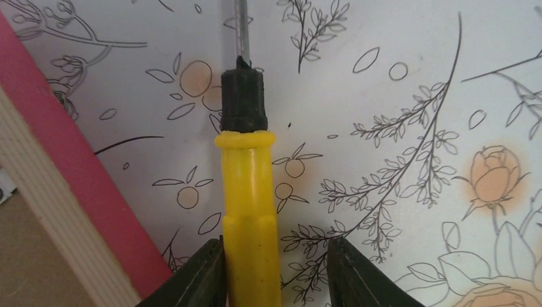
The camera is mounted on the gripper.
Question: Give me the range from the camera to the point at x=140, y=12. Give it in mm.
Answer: The camera is 96 mm from the point at x=140, y=12.

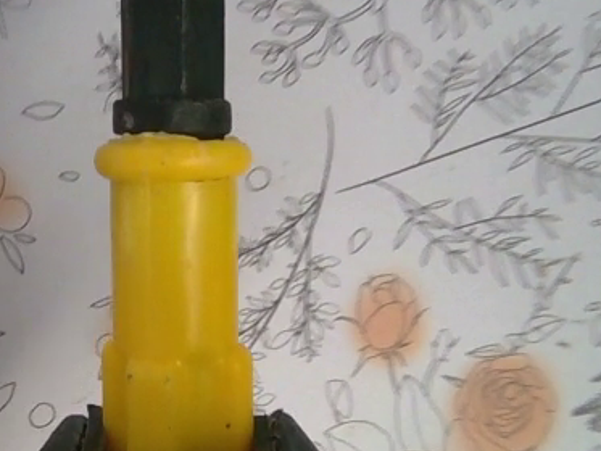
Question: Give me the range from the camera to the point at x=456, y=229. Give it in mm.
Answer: The camera is 194 mm from the point at x=456, y=229.

